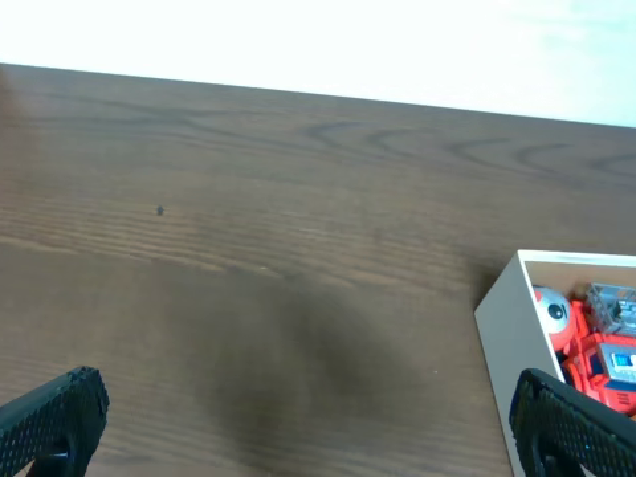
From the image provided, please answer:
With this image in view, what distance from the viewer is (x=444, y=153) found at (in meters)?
0.585

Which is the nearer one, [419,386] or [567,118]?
[419,386]

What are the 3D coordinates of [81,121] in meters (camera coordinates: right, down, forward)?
(-0.325, -0.161, 0.576)

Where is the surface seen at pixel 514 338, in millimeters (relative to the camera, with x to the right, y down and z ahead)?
(156, 80, 346)

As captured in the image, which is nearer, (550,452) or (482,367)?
(550,452)

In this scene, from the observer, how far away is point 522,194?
54.5 cm

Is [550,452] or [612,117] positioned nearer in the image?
[550,452]

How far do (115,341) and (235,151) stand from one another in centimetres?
28.1

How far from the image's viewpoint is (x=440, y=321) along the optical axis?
0.420 m

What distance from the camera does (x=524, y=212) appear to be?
52.5 cm

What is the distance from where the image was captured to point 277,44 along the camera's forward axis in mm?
596

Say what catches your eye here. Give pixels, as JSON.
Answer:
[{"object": "white wall band", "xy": [338, 39]}]

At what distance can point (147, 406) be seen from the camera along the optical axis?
345 mm

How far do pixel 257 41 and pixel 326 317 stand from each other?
40.7cm

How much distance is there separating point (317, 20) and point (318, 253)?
0.322 meters

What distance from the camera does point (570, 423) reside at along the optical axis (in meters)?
0.076

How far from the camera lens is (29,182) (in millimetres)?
496

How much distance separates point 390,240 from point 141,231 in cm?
27.3
